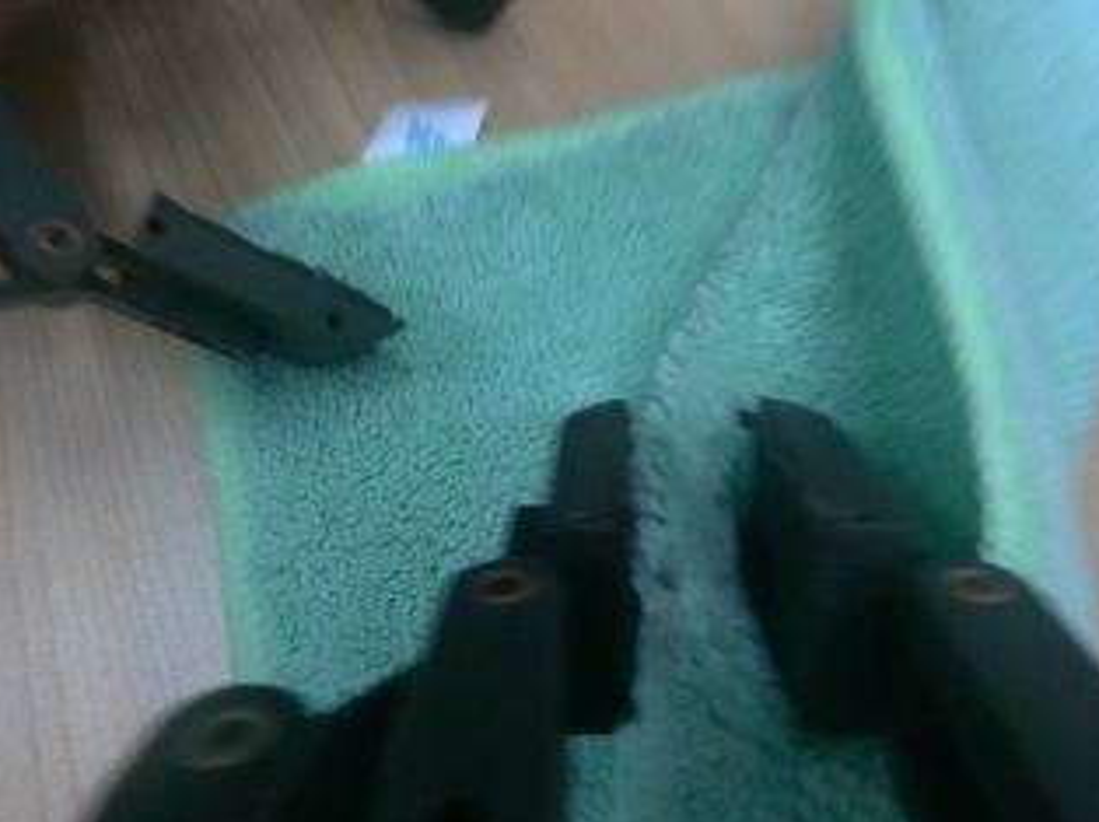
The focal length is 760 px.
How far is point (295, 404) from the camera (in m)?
0.142
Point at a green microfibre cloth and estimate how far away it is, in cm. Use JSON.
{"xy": [841, 236], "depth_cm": 12.5}
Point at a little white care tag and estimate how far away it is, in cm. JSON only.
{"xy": [421, 127], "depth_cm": 16.1}
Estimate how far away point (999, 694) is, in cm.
5.5
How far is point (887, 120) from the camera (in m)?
0.122
